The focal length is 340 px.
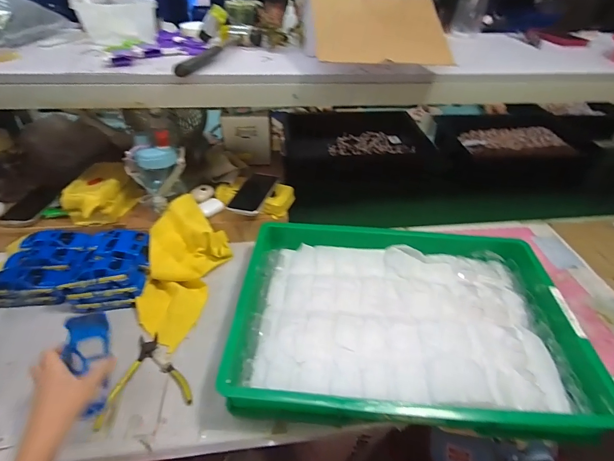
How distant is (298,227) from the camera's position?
748 mm

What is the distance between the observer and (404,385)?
0.496 m

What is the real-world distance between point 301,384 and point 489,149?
3.143 ft

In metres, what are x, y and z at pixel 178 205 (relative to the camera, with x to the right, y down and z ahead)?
(-0.279, -0.053, 0.746)

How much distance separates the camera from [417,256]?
0.680m

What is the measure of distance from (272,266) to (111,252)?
1.005ft

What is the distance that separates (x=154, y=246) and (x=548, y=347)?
743 mm

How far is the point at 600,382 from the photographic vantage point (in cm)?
48.9

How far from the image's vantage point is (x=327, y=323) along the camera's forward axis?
58.5cm

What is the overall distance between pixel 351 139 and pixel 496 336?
0.836 meters

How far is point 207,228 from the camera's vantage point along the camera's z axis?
0.738 m

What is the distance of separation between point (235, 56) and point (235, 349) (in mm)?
544

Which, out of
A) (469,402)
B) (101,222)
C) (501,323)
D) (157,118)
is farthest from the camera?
(157,118)

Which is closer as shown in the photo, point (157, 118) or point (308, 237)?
point (308, 237)

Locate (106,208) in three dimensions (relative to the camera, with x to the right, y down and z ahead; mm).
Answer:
(-427, -46, 739)

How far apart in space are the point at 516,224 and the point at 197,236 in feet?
2.522

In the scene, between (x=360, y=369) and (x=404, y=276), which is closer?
(x=360, y=369)

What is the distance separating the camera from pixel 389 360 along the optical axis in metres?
0.528

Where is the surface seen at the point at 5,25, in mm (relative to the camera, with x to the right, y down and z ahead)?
(-598, -407, 689)

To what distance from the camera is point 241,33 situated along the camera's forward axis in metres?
0.758

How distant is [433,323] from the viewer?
1.850ft

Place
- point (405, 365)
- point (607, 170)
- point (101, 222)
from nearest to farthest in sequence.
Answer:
1. point (405, 365)
2. point (101, 222)
3. point (607, 170)

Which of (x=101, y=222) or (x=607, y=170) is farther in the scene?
(x=607, y=170)
